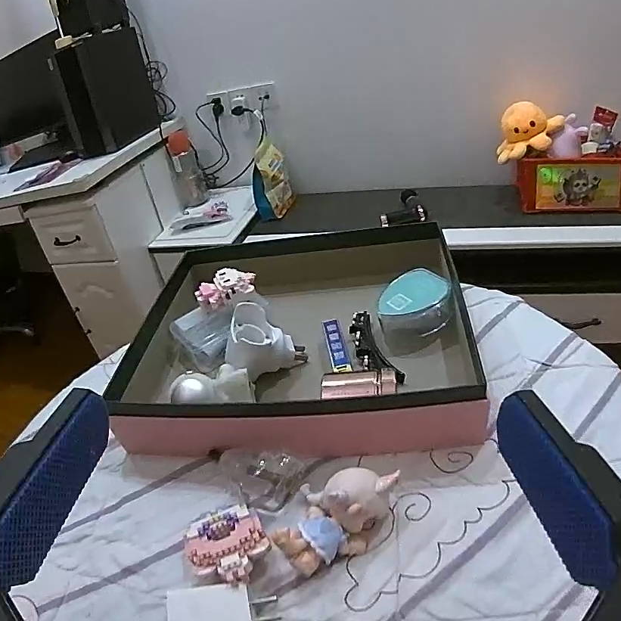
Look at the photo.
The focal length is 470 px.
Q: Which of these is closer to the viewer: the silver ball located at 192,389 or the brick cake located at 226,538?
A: The brick cake.
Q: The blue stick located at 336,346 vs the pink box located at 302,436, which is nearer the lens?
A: The pink box.
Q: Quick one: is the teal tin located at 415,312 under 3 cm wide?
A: No.
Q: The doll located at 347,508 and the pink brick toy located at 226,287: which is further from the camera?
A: The pink brick toy.
